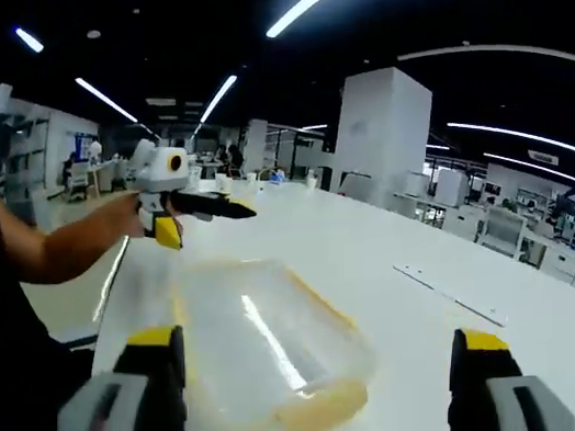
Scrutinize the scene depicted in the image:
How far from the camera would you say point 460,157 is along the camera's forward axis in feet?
14.324

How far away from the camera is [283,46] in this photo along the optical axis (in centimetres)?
289.7

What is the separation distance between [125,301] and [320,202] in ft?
3.497

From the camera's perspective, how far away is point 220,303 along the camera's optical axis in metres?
0.312

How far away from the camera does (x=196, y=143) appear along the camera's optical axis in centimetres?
618.2

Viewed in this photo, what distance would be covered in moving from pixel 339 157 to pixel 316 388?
3.797 m

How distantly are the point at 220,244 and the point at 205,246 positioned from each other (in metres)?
0.035

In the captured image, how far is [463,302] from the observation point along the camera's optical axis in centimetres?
32.9

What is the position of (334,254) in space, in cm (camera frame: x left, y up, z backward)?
(-10.9, -9.2, -53.0)

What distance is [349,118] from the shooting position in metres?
3.478

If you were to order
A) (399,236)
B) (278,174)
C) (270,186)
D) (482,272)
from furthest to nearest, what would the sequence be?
(278,174) → (270,186) → (399,236) → (482,272)

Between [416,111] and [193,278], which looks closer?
[193,278]

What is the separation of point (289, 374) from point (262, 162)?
20.479ft

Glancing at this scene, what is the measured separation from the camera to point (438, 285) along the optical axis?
0.395 metres

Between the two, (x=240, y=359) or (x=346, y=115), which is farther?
(x=346, y=115)

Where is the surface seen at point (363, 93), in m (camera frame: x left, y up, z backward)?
(-1.138, 1.944, -3.149)

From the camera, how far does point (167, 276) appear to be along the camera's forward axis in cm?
35.8

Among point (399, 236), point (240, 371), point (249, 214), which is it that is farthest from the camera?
point (399, 236)

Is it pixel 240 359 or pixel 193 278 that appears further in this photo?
pixel 193 278

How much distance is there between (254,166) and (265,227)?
568.3cm

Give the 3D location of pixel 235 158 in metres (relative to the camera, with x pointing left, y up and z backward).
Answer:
(1.394, 1.512, -5.920)

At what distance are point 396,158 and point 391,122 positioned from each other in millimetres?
531

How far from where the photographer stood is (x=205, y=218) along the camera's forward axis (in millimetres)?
361
